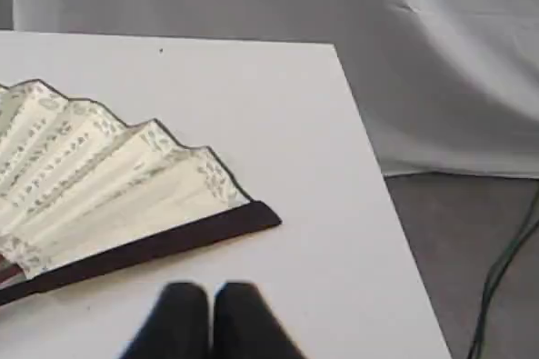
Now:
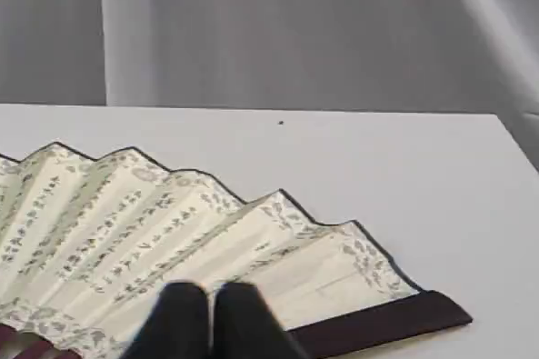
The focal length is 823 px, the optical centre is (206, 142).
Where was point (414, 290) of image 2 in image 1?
[246, 200]
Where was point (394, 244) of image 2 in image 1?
[237, 159]
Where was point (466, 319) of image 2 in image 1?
[278, 222]
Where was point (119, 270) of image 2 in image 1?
[30, 188]
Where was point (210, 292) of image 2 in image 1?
[97, 206]
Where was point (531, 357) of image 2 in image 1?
[316, 249]
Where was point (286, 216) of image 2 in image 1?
[158, 141]
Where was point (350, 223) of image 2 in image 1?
[204, 148]
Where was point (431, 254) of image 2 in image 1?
[262, 171]
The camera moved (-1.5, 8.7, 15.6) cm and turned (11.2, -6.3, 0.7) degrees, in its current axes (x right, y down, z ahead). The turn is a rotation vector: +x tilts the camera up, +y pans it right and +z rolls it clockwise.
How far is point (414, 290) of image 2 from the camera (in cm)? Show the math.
In image 1: (246, 200)
Lens distortion: small
Without the rotation = (246, 200) rotated by (-11.2, 6.3, -0.7) degrees = (343, 367)
Parallax in y = 367 − 290 = 77 px
Pixels from centre = 367 − 142 = 225 px
Depth = (focal length × move down − pixels from centre × move ahead) ÷ parallax = (823 × 8.7 − 225 × 15.6) ÷ 77 = (7160.1 − 3510) ÷ 77 = 3650.1 ÷ 77 = 47.4 cm
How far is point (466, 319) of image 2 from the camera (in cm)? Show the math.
In image 1: (278, 222)
Lens distortion: small
Without the rotation = (278, 222) rotated by (-11.2, 6.3, -0.7) degrees = (378, 391)
Parallax in x = 378 − 466 = -88 px
Pixels from centre = 378 − 206 = 172 px
Depth = (focal length × move right − pixels from centre × move ahead) ÷ parallax = (823 × (-1.5) − 172 × 15.6) ÷ (-88) = (-1234.5 − 2683.2) ÷ (-88) = -3917.7 ÷ (-88) = 44.5 cm
